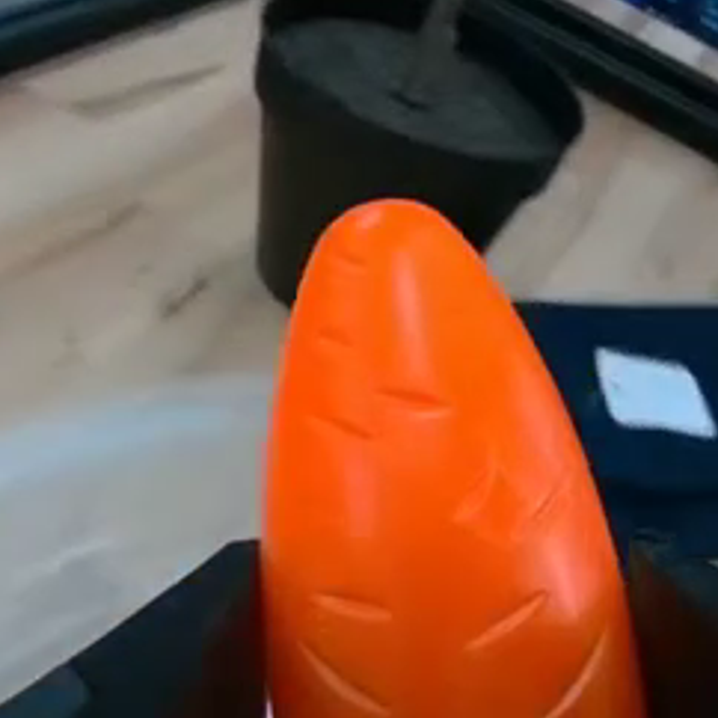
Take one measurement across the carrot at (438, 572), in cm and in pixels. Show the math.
True size ≈ 3.3 cm
Endpoints: (265, 597), (611, 548)
Size in pixels = sqrt((611 - 265)^2 + (597 - 548)^2) = 349 px
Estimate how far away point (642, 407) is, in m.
0.386
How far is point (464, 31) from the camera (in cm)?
38.7
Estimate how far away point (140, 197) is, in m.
0.401
